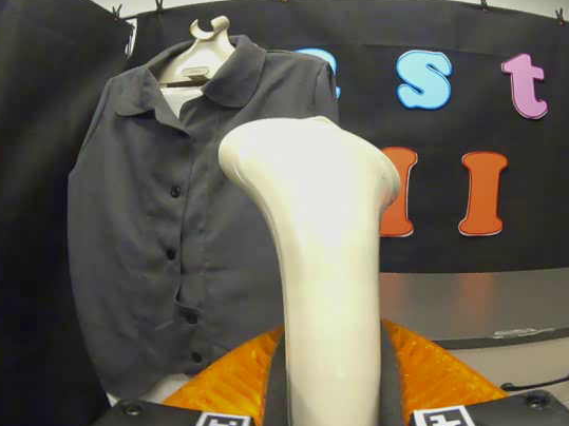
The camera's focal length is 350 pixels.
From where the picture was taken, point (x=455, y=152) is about 1037 mm away.
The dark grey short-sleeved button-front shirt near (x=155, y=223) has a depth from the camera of 486 mm.
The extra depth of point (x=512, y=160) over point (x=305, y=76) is 516 mm.
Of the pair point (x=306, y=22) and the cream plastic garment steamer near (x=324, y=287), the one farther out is point (x=306, y=22).
